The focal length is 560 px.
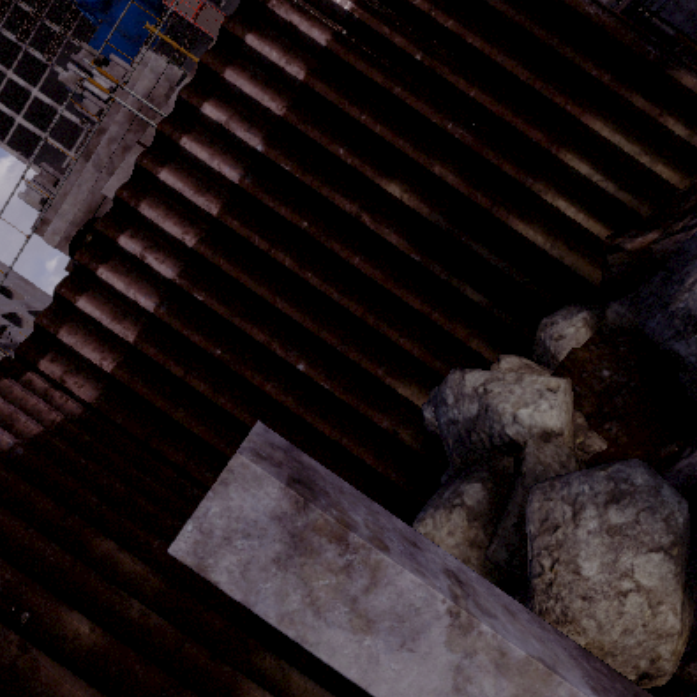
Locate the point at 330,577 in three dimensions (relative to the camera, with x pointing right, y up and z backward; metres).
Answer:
(-0.09, -1.08, -2.72)

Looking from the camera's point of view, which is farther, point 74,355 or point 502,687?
point 74,355

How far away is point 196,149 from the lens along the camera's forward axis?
275 inches

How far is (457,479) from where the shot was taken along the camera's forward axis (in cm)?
542

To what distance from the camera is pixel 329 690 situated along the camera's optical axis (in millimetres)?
5876

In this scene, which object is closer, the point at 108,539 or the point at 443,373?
the point at 108,539

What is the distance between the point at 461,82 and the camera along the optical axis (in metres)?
6.87

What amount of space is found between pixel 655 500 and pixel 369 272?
4427 mm

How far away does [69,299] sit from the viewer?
7.24m

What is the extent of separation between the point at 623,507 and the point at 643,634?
713 mm

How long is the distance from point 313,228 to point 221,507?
16.3ft

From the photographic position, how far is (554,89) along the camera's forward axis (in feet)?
22.7

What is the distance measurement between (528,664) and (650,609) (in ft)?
3.61

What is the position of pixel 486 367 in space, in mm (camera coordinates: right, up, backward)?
(1754, -238, -7390)

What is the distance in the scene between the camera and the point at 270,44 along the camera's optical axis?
6.88 meters

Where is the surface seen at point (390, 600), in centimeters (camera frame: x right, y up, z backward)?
(19, -119, -273)

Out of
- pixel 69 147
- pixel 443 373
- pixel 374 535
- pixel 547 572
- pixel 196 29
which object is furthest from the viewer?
pixel 69 147

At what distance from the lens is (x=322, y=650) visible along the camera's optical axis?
2.77 meters

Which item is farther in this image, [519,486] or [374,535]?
[519,486]

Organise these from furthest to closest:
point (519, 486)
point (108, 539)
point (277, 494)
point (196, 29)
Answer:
point (196, 29) > point (108, 539) > point (519, 486) > point (277, 494)

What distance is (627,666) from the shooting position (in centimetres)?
346

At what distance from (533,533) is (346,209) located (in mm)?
4585

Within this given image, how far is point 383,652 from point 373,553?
491 mm
